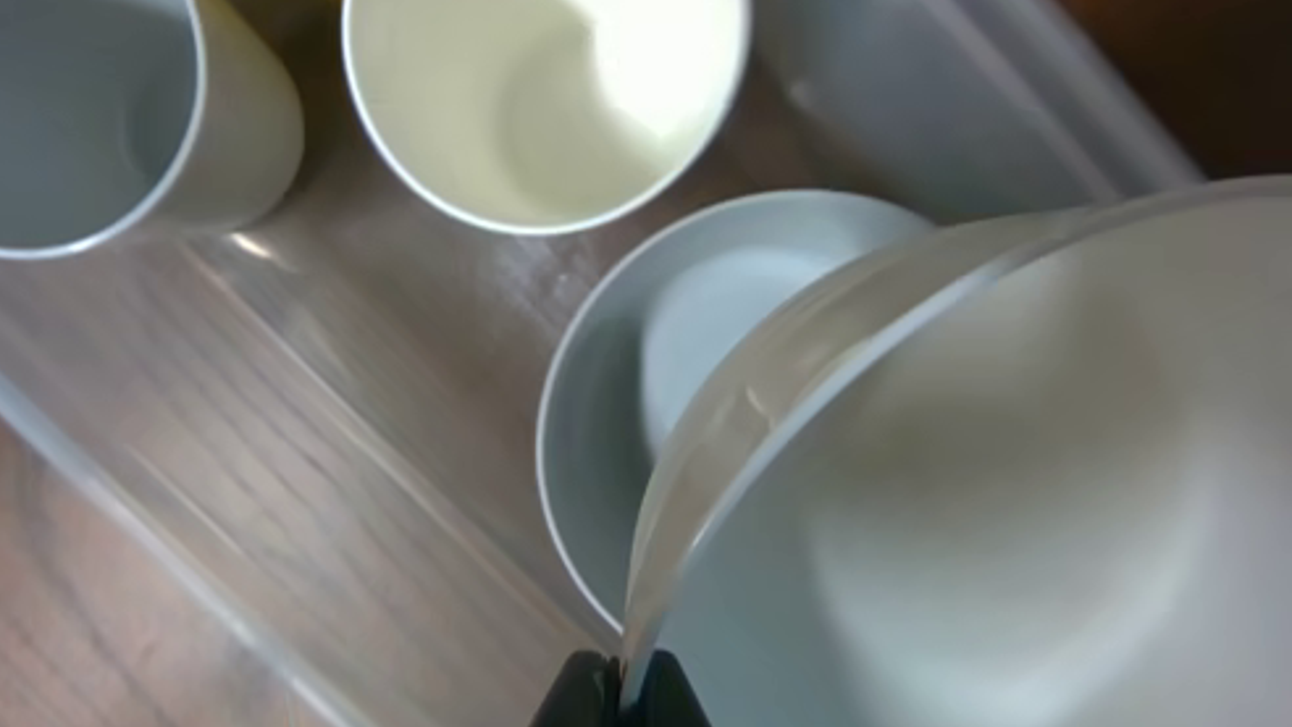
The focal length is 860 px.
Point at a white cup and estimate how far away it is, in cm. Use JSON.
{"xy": [547, 53], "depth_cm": 24.0}
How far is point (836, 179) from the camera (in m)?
0.24
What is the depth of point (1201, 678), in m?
0.14
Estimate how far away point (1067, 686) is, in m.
0.14
